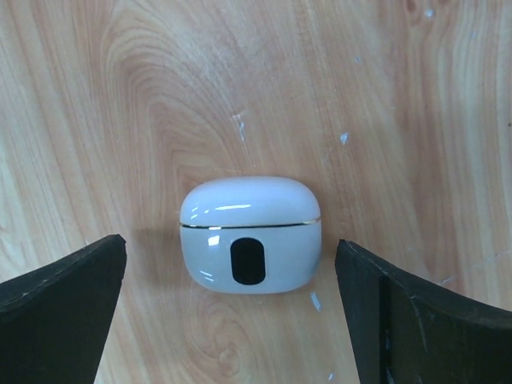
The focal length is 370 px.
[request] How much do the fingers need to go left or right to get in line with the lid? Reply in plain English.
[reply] About 0.5 cm to the right, I think.
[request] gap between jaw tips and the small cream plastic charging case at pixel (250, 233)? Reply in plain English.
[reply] Something like 2.3 cm.
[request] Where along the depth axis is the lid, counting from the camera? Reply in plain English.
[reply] That's 13.0 cm.
